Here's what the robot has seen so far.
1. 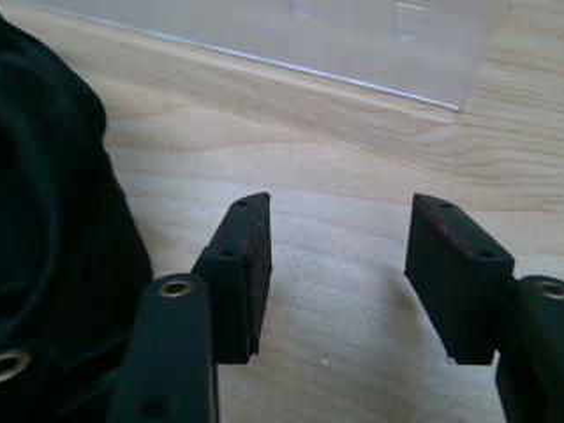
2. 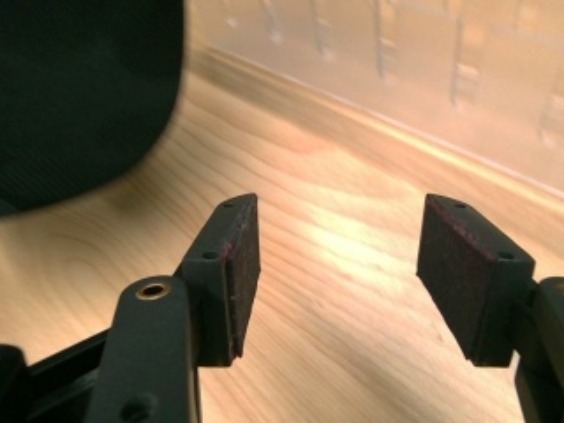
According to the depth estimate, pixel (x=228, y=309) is 7.8 cm from the camera.
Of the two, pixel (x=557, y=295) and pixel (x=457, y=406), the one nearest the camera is pixel (x=557, y=295).
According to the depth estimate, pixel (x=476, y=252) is 7.7 cm from the camera.
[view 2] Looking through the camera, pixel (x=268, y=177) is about 20.7 cm away.
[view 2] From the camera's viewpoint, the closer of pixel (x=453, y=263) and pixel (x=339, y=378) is pixel (x=453, y=263).
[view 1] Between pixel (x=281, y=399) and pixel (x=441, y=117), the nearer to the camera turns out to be pixel (x=281, y=399).
